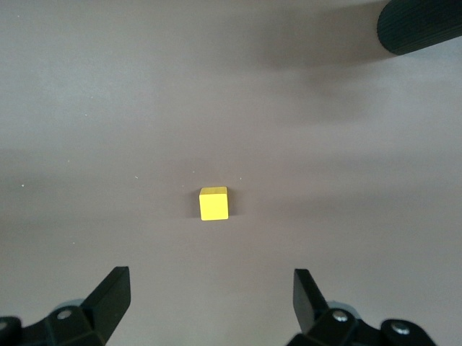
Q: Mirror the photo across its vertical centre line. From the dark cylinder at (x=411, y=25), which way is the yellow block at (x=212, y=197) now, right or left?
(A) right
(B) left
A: A
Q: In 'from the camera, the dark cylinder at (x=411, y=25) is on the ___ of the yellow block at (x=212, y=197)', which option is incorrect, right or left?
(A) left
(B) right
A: A
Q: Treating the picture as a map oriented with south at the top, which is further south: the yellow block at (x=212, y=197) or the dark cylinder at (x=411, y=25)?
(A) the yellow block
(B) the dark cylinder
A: B
